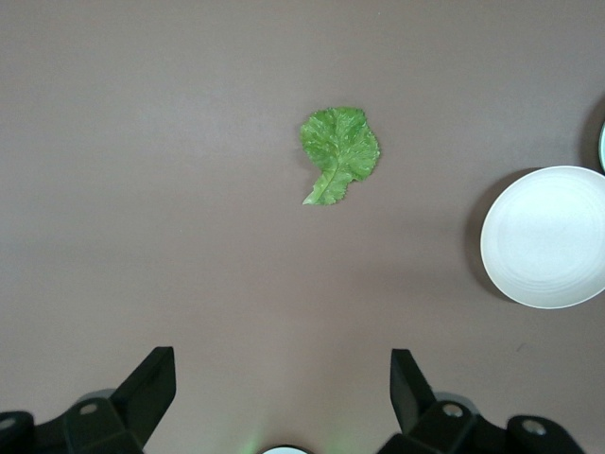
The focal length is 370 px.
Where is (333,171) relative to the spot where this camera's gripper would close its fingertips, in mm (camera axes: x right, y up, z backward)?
(55, 158, -429)

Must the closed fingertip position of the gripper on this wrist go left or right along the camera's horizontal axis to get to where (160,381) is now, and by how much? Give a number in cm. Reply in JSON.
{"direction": "left", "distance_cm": 4.4}

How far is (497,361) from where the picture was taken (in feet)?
2.083

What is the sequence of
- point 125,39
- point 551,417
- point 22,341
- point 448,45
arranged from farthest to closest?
1. point 22,341
2. point 551,417
3. point 125,39
4. point 448,45

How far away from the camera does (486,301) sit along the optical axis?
618 mm

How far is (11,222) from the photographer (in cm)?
66.5

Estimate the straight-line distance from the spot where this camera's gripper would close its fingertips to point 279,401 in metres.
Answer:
0.581

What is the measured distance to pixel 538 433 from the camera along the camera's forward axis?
92mm

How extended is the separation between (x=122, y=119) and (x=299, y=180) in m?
0.316

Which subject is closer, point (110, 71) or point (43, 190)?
point (110, 71)

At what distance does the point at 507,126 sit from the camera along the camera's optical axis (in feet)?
1.857

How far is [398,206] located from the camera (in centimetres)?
60.2

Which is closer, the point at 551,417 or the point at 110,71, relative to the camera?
the point at 110,71

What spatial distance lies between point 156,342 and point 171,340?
0.031 m

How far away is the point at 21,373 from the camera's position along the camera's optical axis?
720 mm

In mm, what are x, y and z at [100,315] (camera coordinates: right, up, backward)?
(-385, -158, -683)

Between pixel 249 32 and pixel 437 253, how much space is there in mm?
469

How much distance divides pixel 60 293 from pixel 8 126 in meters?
0.310

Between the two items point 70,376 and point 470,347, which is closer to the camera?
point 470,347

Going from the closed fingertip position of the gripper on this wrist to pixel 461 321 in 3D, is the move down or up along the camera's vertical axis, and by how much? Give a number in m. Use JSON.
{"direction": "down", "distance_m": 0.093}

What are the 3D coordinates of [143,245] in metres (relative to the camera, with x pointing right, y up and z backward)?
(-0.290, -0.026, -0.652)

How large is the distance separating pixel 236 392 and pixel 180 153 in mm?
449

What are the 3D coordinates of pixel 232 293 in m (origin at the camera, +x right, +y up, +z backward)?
(-0.131, -0.112, -0.653)

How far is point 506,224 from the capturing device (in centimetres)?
58.6

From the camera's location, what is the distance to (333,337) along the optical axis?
652 millimetres

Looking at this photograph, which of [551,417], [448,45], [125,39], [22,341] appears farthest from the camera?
[22,341]

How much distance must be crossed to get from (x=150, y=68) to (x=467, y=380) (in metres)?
0.761
